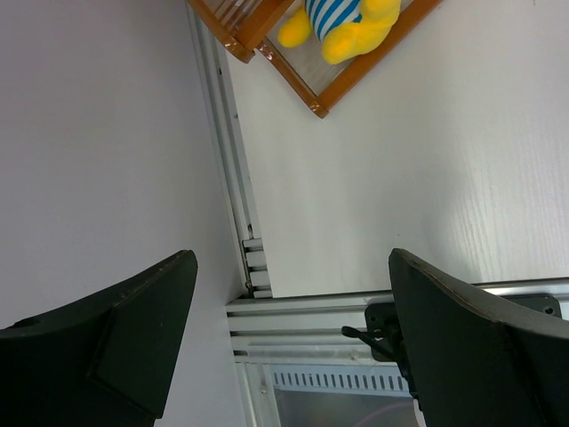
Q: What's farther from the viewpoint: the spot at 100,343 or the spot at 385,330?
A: The spot at 385,330
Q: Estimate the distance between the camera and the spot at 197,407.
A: 17.6 inches
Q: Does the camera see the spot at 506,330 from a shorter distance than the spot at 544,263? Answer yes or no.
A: Yes
